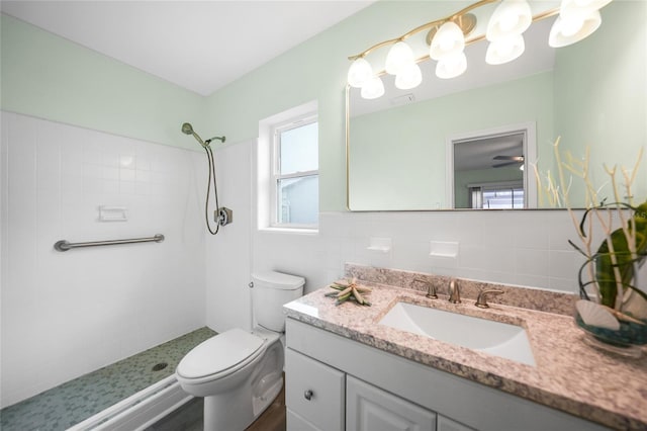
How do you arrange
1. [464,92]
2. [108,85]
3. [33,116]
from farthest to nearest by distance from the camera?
1. [108,85]
2. [33,116]
3. [464,92]

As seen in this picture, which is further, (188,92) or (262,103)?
(188,92)

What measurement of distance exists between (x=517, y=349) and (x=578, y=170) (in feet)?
2.20

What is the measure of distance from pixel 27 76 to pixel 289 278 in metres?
2.05

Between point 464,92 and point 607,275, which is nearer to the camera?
point 607,275

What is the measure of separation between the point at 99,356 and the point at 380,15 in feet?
9.50

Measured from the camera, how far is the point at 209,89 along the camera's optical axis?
7.03 ft

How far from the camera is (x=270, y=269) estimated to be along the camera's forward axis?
5.58 ft

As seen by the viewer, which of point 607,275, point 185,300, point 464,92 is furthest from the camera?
point 185,300

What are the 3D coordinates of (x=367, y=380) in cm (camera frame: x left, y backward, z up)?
(-14, -72, -53)

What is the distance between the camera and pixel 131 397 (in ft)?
4.40

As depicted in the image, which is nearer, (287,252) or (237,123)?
(287,252)

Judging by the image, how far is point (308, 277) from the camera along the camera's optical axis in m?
1.49

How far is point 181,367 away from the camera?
114 centimetres

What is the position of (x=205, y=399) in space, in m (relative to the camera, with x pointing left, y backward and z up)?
(0.63, -1.21, -0.98)

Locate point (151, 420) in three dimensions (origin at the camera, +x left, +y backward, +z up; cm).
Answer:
(101, -132, -120)

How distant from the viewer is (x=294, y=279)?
1466mm

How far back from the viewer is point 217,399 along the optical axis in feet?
3.87

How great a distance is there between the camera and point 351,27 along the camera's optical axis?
52.0 inches

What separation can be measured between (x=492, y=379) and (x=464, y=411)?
0.13 metres

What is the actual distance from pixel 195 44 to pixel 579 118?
2.15 m

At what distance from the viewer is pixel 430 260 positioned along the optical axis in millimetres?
1070

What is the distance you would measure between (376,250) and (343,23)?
1.36 m
